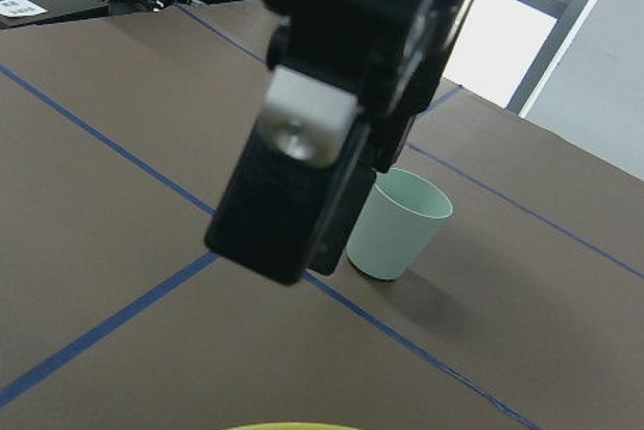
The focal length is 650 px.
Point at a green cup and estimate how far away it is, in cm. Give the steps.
Position in the image: (393, 247)
Opposite edges: (373, 277), (422, 179)
Span in pixels = sqrt((422 - 373)^2 + (277 - 179)^2) = 110 px
True span: about 10.4 cm
Distance from the camera = focal length * true span / span in pixels = 650 * 10.4 / 110 = 61.5 cm
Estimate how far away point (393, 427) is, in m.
0.46
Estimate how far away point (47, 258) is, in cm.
48.1
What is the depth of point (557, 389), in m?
0.56
